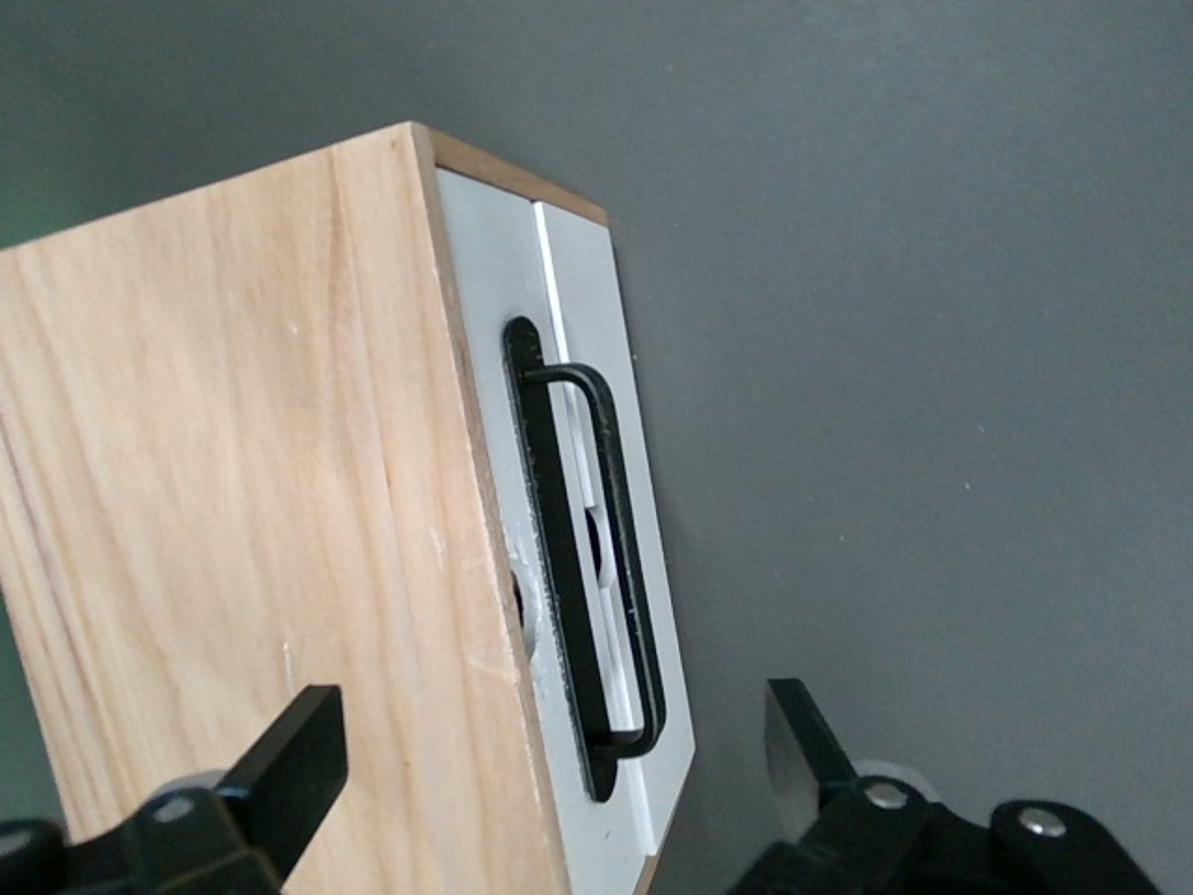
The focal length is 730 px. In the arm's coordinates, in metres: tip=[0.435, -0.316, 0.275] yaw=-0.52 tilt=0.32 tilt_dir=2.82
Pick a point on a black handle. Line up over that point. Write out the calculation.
Black handle: at (603, 744)
Spot straight below the gripper: (734, 489)
Error right in the picture ≈ -0.032 m
Error up in the picture ≈ -0.081 m
Picture right, in the arm's axes = (cos(yaw), sin(yaw)) = (cos(-0.52), sin(-0.52)) = (0.868, -0.497)
Picture up, in the arm's axes = (-sin(yaw), cos(yaw)) = (0.497, 0.868)
Move = error right · picture right + error up · picture up = -0.032 · (0.868, -0.497) + (-0.081) · (0.497, 0.868) = (-0.068, -0.054) m
New position = tip + move = (0.435, -0.316) + (-0.068, -0.054) = (0.367, -0.370) m
Length of the move = √((-0.068)² + (-0.054)²) = 0.087 m
Lined up to begin with (within 0.02 m)? 0.087 ≥ 0.02, so no
